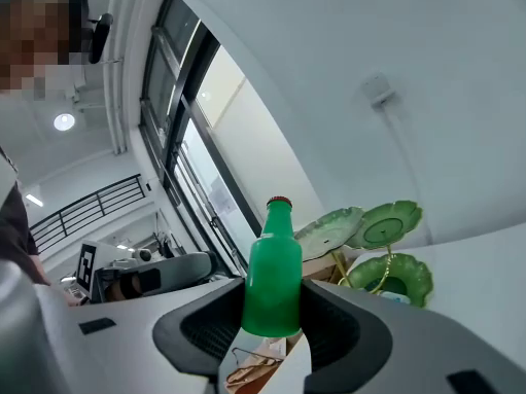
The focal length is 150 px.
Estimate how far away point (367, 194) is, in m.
0.515
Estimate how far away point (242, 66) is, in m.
0.572
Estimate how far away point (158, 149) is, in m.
2.809
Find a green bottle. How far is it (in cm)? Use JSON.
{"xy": [274, 270], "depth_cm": 8.9}
